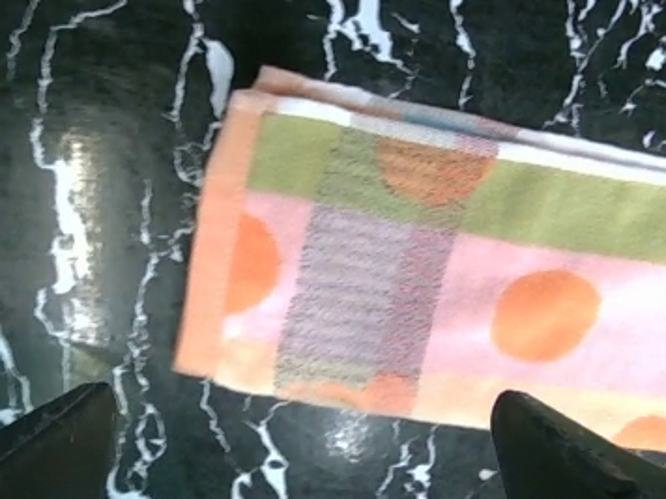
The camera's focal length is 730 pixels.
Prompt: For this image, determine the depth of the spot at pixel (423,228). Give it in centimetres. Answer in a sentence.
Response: The spot at pixel (423,228) lies at roughly 29.1 centimetres from the camera.

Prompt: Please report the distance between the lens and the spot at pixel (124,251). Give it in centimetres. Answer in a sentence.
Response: From the lens, the spot at pixel (124,251) is about 28.6 centimetres away.

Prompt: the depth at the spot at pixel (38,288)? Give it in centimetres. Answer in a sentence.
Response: Measured from the camera, the spot at pixel (38,288) is 28.6 centimetres away.

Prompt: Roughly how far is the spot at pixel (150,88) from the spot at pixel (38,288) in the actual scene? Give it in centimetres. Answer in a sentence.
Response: As the crow flies, the spot at pixel (150,88) to the spot at pixel (38,288) is 9.1 centimetres.

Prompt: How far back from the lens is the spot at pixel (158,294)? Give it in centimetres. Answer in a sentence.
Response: The range from the camera to the spot at pixel (158,294) is 29.2 centimetres.

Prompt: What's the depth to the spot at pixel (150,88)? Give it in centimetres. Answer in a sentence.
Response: The image puts the spot at pixel (150,88) at a depth of 27.2 centimetres.

